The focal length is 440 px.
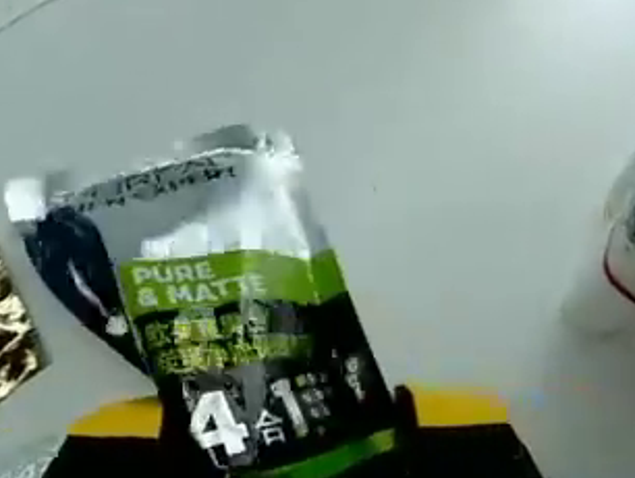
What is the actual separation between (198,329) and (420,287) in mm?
79

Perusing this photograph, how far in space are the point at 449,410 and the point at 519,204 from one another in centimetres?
10.4

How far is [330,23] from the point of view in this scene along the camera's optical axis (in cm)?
22.2

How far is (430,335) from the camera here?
0.137 m

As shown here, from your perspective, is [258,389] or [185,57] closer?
[258,389]

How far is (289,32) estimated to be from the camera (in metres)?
0.216

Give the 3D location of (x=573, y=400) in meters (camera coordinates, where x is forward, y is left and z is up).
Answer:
(0.127, -0.089, -0.058)

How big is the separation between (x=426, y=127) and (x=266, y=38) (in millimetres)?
97

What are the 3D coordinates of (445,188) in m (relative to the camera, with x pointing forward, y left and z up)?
(0.169, -0.051, 0.019)

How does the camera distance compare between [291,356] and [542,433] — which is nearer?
[291,356]

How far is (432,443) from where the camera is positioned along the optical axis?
0.083 meters

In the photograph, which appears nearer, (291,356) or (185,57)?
(291,356)

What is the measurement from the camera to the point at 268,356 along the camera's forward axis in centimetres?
10.0

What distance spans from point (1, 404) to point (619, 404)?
219 mm

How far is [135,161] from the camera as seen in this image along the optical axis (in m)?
0.169

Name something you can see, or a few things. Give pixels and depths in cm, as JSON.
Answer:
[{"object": "tabletop", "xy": [295, 5], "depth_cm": 23.1}]

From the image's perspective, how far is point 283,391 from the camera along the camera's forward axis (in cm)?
9.7

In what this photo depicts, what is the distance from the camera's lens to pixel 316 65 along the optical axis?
203 mm
